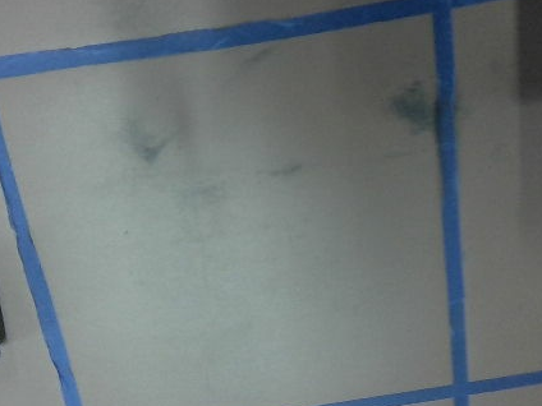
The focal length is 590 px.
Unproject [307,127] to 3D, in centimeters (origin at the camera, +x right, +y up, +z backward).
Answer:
(2.0, 4.1, -32.5)

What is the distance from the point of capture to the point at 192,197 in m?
0.330

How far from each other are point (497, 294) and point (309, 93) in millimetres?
170

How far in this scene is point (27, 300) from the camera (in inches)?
13.34

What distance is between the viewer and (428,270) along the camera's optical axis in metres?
0.356

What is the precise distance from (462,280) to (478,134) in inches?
3.49

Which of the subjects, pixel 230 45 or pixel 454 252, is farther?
pixel 454 252

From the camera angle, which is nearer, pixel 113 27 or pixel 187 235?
pixel 113 27

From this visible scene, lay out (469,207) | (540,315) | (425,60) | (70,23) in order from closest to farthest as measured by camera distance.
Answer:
(70,23)
(425,60)
(469,207)
(540,315)

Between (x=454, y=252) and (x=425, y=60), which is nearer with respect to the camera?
(x=425, y=60)

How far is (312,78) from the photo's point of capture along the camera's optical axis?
1.041 ft

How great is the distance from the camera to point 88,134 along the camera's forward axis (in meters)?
0.315

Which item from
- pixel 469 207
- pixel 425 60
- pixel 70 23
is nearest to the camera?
pixel 70 23

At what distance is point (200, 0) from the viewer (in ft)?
0.988

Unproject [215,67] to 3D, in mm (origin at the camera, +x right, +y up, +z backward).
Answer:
(-29, 71, -311)

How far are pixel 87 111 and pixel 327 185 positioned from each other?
0.137 metres

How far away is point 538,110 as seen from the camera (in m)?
0.331

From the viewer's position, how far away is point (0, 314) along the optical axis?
340mm

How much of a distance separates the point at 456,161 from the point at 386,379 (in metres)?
0.144

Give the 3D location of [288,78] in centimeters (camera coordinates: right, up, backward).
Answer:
(0.9, 6.6, -31.6)

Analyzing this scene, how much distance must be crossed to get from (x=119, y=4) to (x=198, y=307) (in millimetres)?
174

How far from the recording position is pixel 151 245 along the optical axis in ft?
1.103

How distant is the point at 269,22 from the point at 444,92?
10.1 centimetres
